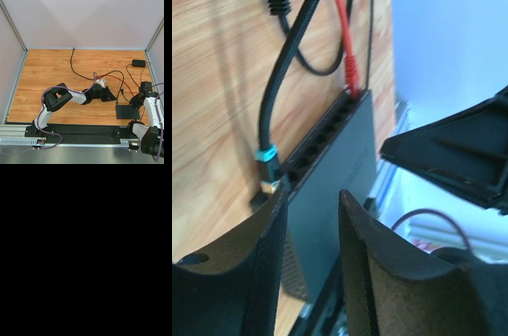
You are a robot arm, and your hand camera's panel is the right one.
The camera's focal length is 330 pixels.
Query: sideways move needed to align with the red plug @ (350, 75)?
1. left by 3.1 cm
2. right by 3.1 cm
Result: 2
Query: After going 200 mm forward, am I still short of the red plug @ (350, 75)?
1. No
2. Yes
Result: 1
